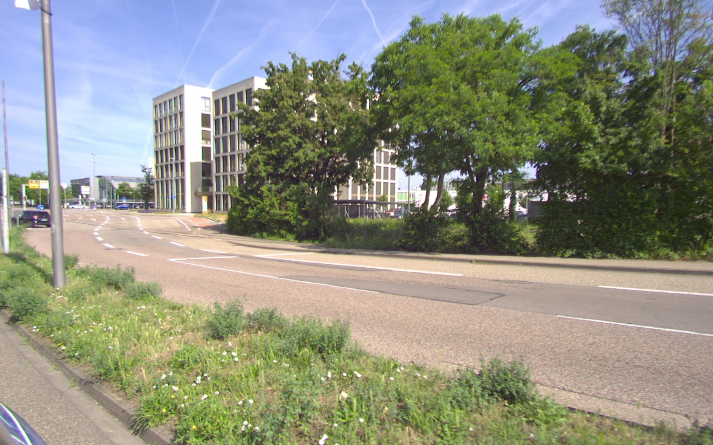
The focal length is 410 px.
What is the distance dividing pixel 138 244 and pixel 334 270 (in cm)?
1854

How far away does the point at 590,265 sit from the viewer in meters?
12.3

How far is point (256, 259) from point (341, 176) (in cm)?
2293

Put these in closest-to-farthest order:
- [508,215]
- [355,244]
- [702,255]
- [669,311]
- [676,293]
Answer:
[669,311] < [676,293] < [702,255] < [508,215] < [355,244]

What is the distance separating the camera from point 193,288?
8.66 m

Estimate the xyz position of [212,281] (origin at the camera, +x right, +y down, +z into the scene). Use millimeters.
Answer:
(-3513, 1390, 9734)

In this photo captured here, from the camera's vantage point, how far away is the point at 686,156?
45.1ft

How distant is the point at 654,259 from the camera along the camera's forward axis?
13642 millimetres

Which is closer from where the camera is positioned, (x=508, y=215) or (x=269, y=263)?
(x=269, y=263)

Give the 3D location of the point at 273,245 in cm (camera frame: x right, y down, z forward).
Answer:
(-525, 144, 2553)

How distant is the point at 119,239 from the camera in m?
28.4

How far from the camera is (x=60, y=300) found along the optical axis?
7.13m

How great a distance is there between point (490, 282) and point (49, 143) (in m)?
9.76

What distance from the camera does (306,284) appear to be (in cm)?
938

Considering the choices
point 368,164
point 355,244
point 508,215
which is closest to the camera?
point 508,215

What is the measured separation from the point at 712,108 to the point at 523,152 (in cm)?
522

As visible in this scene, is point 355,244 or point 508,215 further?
point 355,244

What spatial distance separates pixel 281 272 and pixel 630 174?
12.0 meters

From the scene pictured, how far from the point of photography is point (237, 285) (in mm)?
9221

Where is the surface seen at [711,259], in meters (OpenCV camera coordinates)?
(10.97, 1.12, 12.93)

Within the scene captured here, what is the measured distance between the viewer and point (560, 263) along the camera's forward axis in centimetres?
1283

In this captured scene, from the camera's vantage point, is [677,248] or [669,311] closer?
[669,311]

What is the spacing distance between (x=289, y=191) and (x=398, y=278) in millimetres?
20845
